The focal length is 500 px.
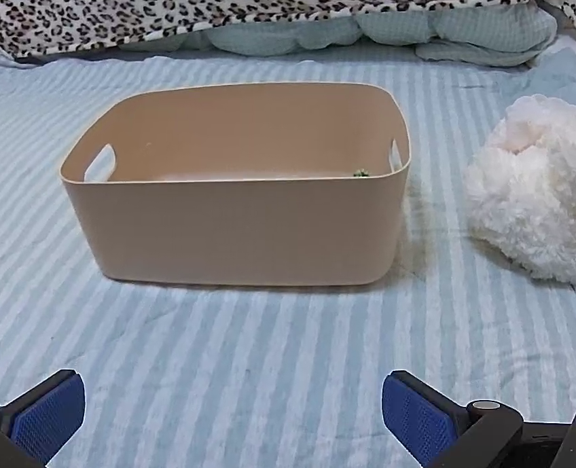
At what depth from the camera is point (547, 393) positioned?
0.338 meters

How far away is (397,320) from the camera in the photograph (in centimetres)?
40.8

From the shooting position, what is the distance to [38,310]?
420 millimetres

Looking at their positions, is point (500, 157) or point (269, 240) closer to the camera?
point (269, 240)

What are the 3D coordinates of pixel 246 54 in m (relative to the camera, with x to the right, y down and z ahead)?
(-0.075, -0.351, 0.945)

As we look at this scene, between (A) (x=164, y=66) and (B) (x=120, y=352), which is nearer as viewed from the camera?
(B) (x=120, y=352)

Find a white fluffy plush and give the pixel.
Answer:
(545, 206)

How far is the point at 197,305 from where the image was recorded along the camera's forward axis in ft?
1.402

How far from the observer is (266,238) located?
0.397 metres

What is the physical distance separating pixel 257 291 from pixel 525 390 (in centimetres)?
23.8

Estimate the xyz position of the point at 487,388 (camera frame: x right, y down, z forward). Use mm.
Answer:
(151, 113, 348)

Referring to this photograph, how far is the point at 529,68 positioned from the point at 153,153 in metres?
0.747

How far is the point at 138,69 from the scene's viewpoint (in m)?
0.890

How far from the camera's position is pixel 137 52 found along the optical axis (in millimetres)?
998

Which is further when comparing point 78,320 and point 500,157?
point 500,157

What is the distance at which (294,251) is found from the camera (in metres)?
0.405

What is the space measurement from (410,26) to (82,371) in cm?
81.6

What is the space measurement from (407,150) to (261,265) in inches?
6.01
